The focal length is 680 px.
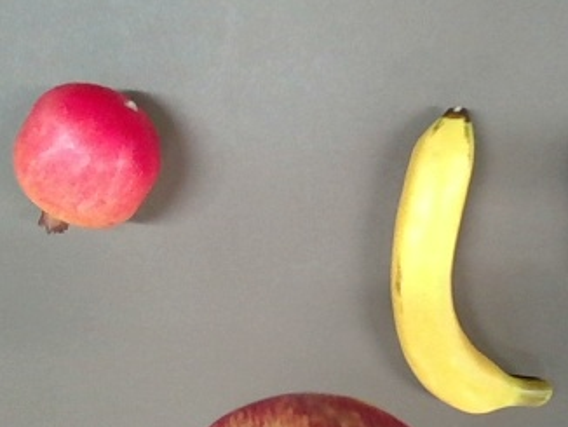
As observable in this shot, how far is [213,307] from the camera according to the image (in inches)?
17.39

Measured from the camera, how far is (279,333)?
43.8 cm

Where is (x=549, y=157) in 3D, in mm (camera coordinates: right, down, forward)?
(159, -33, 394)

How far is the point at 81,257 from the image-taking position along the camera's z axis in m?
0.449

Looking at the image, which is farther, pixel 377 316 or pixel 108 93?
pixel 377 316

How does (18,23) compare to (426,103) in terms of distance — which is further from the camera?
(18,23)

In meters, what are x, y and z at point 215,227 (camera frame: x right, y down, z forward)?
(-0.042, 0.010, 0.432)

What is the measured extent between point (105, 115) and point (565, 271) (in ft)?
0.925

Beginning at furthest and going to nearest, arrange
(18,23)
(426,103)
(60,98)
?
(18,23)
(426,103)
(60,98)

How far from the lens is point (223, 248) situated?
1.424 feet

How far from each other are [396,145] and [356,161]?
2.6 centimetres

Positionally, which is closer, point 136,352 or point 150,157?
point 150,157

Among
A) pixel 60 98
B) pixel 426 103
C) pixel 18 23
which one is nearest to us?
pixel 60 98

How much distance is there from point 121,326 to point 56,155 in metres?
0.137

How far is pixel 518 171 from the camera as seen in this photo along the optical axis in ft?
1.306

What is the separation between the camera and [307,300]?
0.431 meters

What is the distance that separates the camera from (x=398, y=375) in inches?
16.97

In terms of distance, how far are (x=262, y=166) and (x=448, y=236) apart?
122 mm

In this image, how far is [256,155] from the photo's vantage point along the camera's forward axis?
421mm

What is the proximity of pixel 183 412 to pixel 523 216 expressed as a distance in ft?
0.848

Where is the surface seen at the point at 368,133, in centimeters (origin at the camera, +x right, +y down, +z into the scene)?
(5.1, -4.7, 40.9)

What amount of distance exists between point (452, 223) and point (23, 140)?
234 millimetres

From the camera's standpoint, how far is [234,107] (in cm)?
41.8
